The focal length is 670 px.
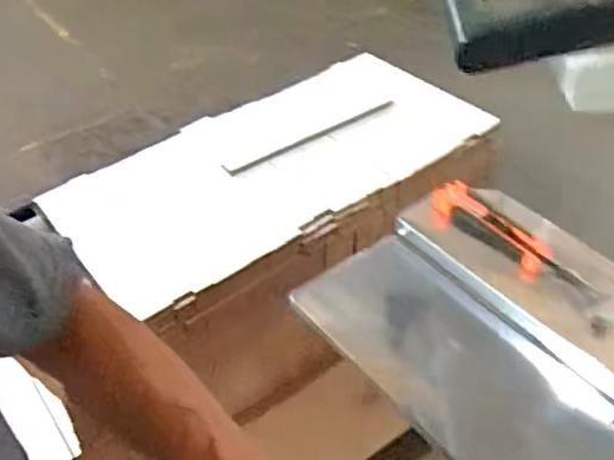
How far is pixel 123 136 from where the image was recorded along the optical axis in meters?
2.40

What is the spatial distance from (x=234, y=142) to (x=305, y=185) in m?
0.22

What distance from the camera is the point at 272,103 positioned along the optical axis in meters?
1.53

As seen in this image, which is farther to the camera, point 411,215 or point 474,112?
point 474,112

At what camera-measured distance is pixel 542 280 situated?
605mm

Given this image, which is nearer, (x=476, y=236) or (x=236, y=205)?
(x=476, y=236)

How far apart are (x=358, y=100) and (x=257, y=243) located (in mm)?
391

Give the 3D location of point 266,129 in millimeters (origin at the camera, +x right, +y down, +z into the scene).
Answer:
(-91, -225, 1503)

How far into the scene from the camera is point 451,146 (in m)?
1.44

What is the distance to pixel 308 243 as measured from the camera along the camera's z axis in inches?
49.29

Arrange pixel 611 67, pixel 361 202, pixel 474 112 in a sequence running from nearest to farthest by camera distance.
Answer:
pixel 611 67 → pixel 361 202 → pixel 474 112

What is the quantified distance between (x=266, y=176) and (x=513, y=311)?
907 millimetres

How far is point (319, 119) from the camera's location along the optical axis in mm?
1501

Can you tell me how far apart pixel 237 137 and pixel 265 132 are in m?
0.06

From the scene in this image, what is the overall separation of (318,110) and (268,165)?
0.20 meters

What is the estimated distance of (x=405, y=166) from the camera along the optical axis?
1397 millimetres

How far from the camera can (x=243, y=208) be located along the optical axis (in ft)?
4.89

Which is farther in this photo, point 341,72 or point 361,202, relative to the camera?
point 341,72

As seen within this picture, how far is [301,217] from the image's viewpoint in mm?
1413

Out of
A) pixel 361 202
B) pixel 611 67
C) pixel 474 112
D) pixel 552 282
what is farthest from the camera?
pixel 474 112

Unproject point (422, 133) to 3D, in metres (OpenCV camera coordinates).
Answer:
(0.247, -0.207, 1.461)

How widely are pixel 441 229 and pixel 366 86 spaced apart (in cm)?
95.8

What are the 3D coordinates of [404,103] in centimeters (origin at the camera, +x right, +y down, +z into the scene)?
(21.8, -28.5, 152.4)
